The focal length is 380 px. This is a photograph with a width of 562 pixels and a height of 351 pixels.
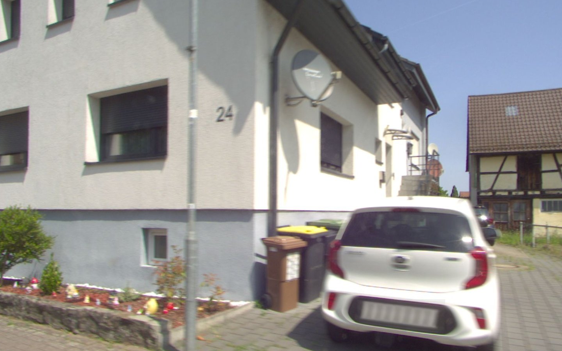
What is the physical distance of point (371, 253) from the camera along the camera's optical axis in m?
3.42

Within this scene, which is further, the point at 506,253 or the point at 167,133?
the point at 506,253

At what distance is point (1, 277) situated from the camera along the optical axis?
8.01 meters

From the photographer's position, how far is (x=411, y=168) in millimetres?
15576

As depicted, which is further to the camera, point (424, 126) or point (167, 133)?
point (424, 126)

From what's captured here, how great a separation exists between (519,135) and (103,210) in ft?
70.5

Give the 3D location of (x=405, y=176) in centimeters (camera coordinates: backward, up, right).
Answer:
(-1484, -2, 493)

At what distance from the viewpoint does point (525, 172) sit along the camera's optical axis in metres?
19.6

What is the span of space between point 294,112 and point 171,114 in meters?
1.94

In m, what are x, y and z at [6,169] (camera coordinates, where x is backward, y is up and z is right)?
(-9.01, 0.11, -6.12)

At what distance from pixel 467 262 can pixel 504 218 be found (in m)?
19.9

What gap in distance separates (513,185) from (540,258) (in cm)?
1080

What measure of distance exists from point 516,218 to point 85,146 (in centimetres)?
2052

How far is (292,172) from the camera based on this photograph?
6.23 metres

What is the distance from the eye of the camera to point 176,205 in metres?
6.02

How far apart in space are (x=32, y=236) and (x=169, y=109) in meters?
3.48

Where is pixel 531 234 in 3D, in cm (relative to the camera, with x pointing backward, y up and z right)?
(-1599, -250, 1103)

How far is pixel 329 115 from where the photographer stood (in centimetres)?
821

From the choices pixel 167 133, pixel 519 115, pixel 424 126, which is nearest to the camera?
pixel 167 133

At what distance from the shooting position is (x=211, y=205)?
567 centimetres

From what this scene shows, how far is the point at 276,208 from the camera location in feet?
18.0

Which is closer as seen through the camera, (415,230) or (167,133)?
(415,230)

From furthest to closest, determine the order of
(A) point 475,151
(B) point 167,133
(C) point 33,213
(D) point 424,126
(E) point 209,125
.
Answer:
(A) point 475,151
(D) point 424,126
(C) point 33,213
(B) point 167,133
(E) point 209,125
